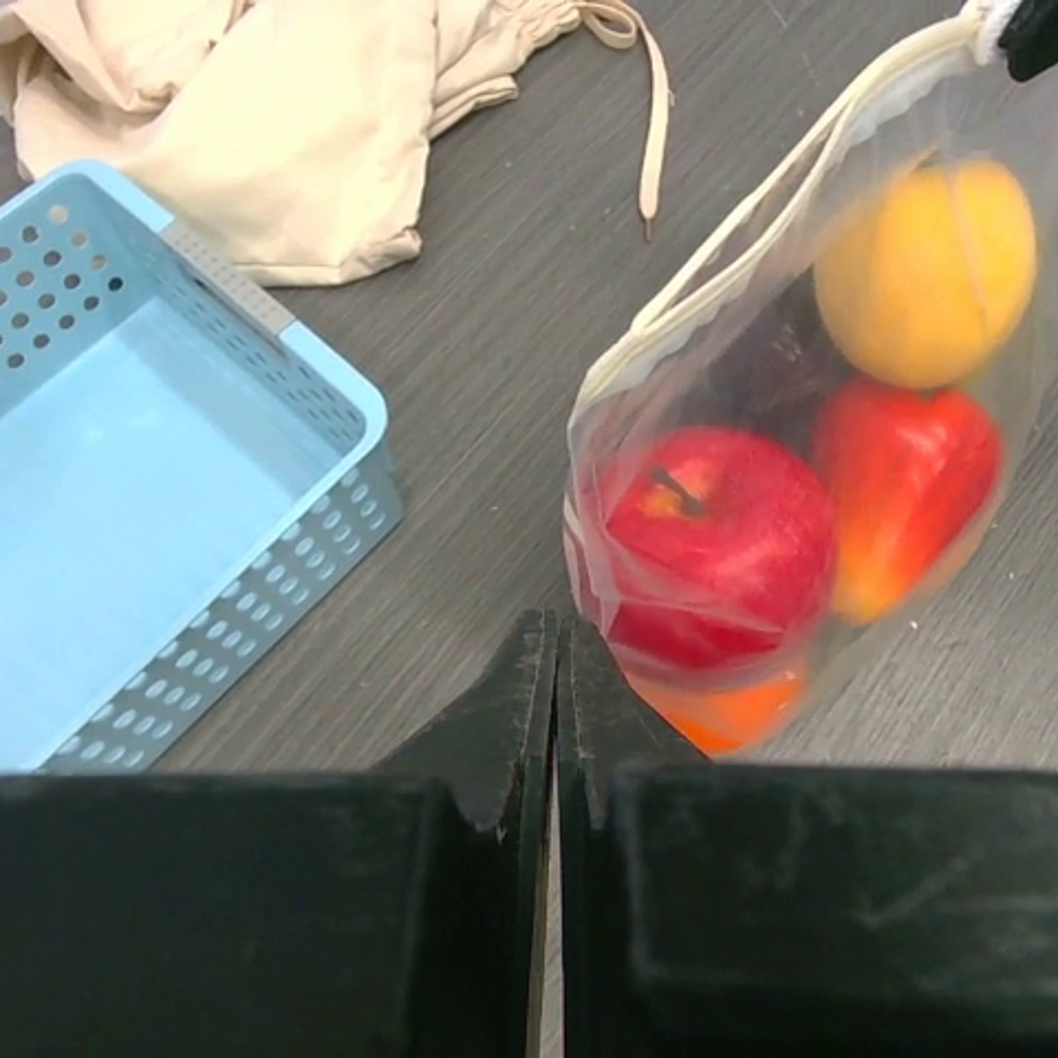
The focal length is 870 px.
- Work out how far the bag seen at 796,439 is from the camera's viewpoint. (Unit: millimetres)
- 243 mm
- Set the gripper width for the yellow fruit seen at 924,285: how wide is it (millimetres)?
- 61 mm
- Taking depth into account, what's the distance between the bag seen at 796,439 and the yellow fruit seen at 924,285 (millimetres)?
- 51 mm
